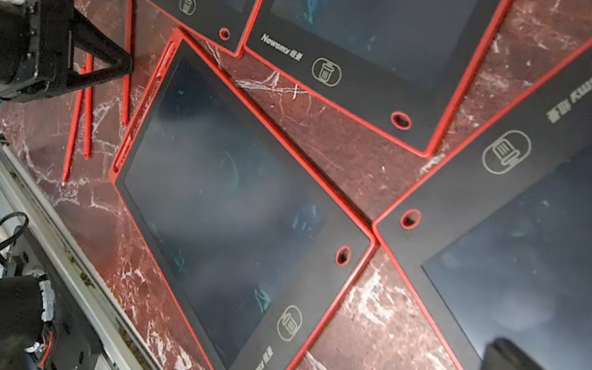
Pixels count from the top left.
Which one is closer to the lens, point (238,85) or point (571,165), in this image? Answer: point (571,165)
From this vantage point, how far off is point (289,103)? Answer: 280 mm
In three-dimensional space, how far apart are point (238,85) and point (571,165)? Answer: 195 mm
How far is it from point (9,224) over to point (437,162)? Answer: 506 mm
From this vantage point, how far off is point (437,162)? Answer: 228 mm
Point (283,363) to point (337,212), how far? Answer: 88 mm
